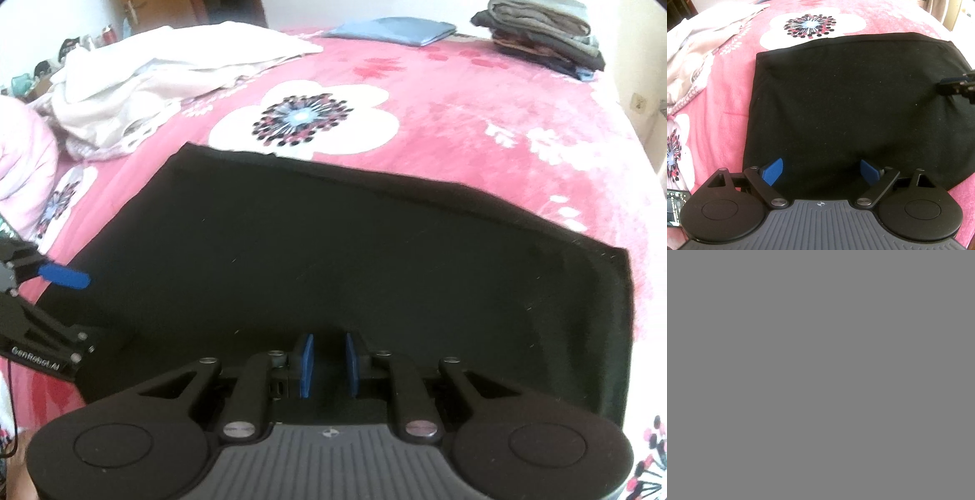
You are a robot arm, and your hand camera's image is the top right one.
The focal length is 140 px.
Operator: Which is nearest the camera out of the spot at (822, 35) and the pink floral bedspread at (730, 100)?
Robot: It looks like the pink floral bedspread at (730, 100) is nearer.
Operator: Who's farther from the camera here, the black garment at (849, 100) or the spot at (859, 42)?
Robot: The spot at (859, 42) lies farther out.
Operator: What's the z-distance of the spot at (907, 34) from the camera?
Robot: Depth: 8.2 in.
